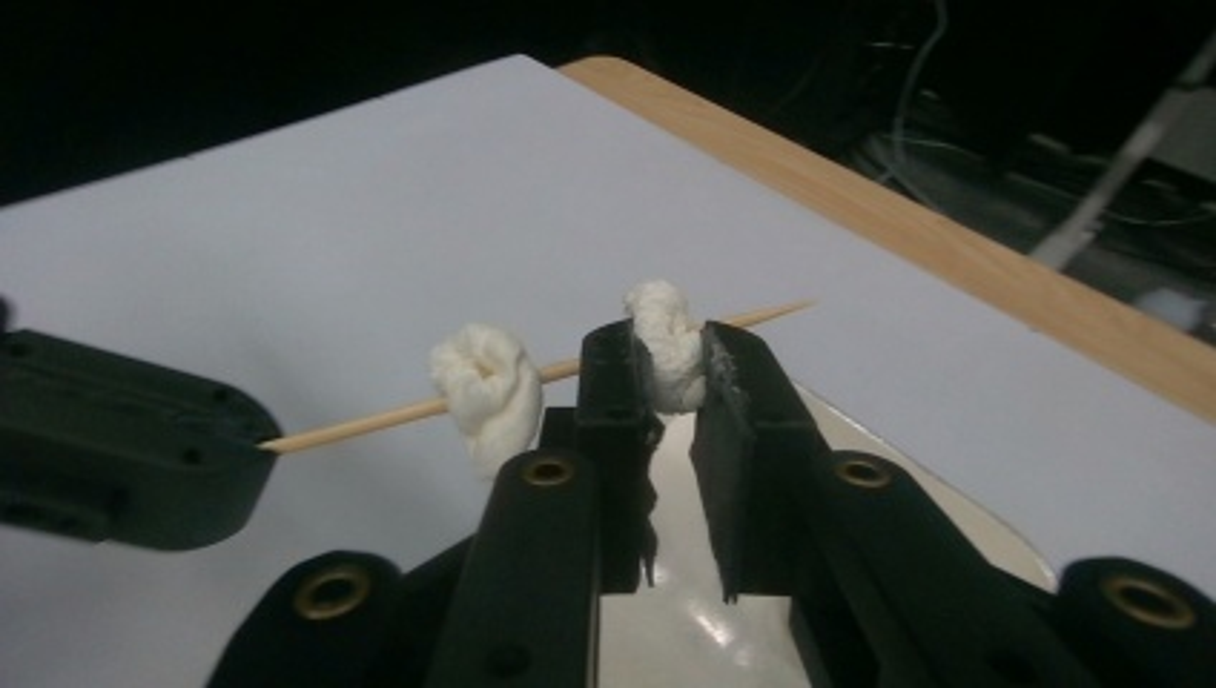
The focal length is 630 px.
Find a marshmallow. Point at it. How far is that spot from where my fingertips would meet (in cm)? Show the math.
Where the fingertips would meet: pixel (656, 380), depth ≈ 11.2 cm
Marshmallow: pixel (483, 371), depth ≈ 8.9 cm
Forward = object depth - fingertip depth = 8.9 - 11.2 = -2.3 cm
Right of the fingertips ≈ -2.7 cm
Down from the fingertips ≈ -0.3 cm
Straight-line distance = √(forward² + right² + down²) = √((-2.3)² + (-2.7)² + (-0.3)²) = 3.6 cm
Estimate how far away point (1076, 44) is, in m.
1.25
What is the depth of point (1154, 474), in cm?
25.6
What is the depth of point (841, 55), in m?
1.39
